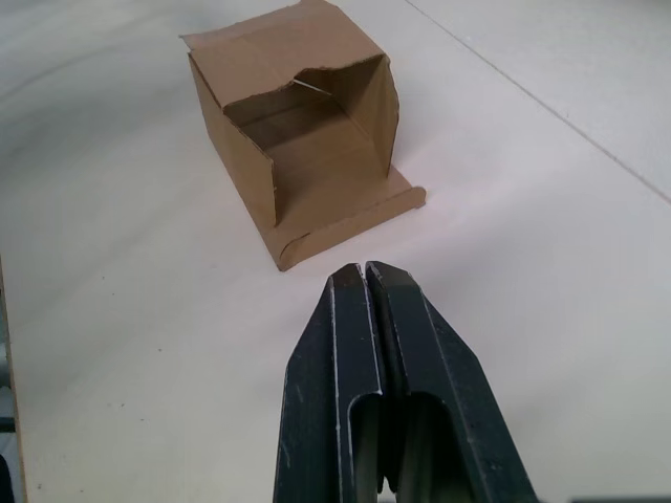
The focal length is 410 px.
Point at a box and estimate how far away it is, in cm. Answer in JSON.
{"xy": [303, 131], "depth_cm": 29.3}
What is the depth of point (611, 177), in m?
0.266
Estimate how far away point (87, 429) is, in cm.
19.6
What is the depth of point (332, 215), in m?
0.255
